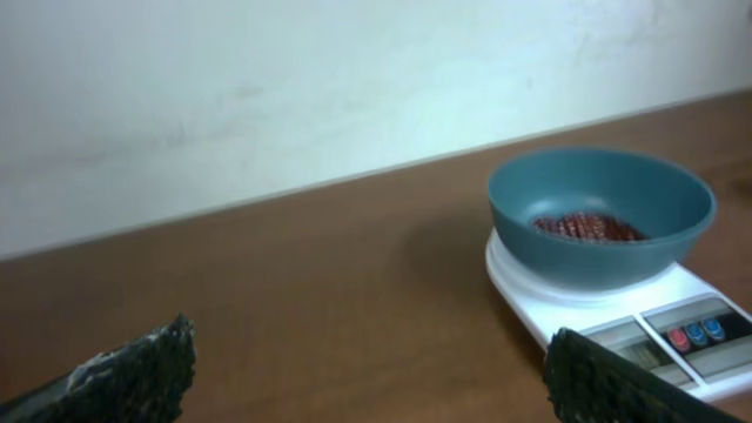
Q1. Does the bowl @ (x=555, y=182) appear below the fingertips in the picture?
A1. no

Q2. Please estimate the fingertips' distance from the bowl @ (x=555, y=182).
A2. approx. 36.2cm

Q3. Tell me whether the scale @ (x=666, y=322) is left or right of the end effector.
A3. right

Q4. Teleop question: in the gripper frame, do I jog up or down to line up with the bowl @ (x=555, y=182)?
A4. down

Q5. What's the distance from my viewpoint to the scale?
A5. approx. 29.3cm

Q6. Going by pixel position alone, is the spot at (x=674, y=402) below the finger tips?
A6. yes

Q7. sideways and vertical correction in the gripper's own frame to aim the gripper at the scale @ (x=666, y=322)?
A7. 22.5cm right, 13.4cm down

